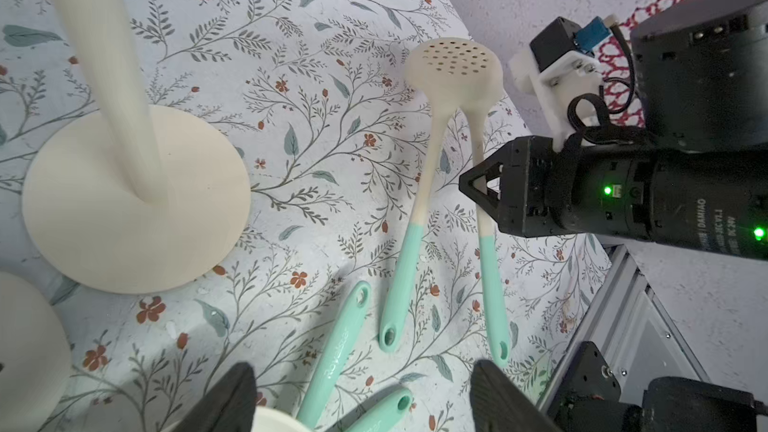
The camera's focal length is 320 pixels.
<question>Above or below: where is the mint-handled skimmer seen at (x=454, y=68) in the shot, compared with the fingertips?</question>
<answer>Above.</answer>
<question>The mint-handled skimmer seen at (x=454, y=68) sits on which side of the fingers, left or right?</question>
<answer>Right.</answer>
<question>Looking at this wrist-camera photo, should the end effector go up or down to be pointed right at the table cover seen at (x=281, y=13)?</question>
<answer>Up.</answer>
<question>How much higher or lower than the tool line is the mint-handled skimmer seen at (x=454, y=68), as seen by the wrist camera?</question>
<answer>5.3cm up.</answer>
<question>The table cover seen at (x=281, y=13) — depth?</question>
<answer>34.9cm.</answer>
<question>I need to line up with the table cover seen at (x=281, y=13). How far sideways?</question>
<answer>9.8cm left.</answer>
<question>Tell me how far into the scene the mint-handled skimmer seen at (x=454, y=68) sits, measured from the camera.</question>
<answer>32.6cm.</answer>
